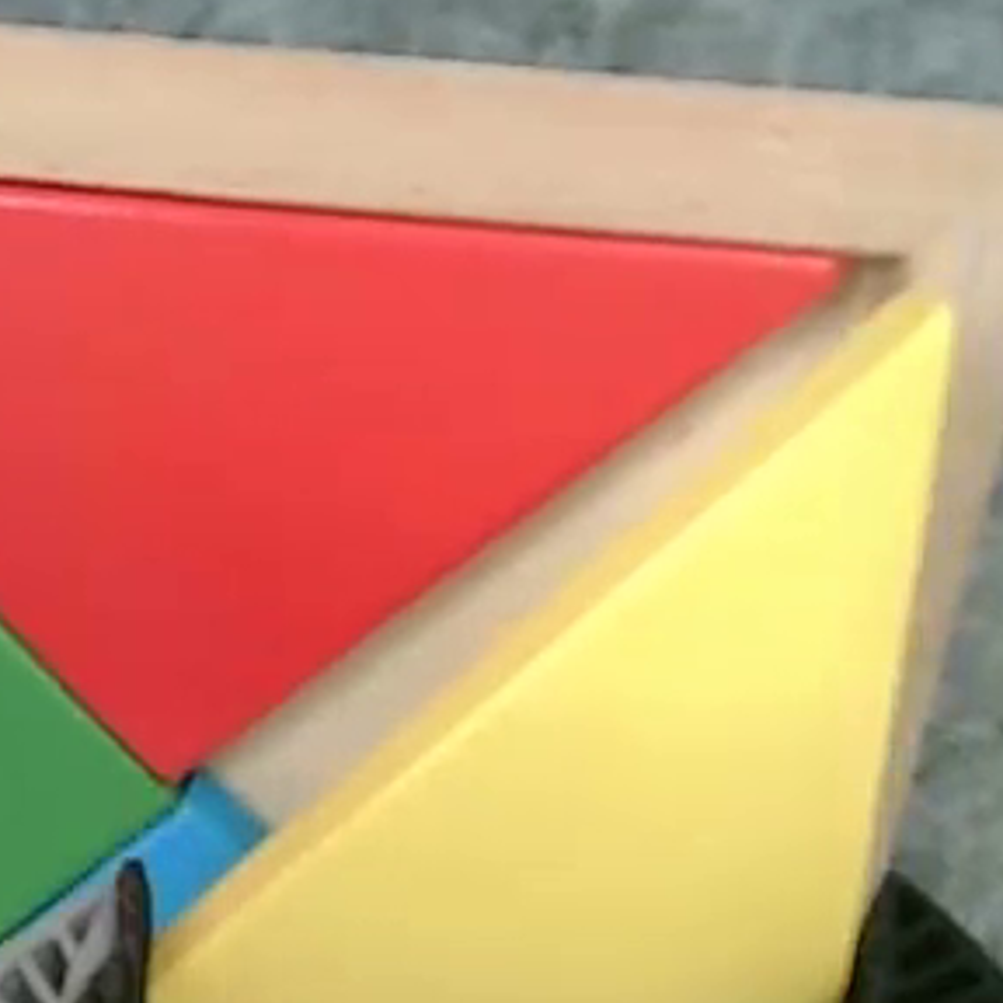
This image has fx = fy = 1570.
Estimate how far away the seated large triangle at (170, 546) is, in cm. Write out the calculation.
True size ≈ 4.7 cm
Edges: (151, 766), (200, 204)
Apparent size = √((200 − 151)² + (766 − 204)²) = 564 px
Depth = focal length × true size / apparent size = 1570 × 4.7 / 564 = 13.1 cm
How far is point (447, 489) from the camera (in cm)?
12.4
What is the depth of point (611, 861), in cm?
10.5
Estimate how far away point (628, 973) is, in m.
0.11
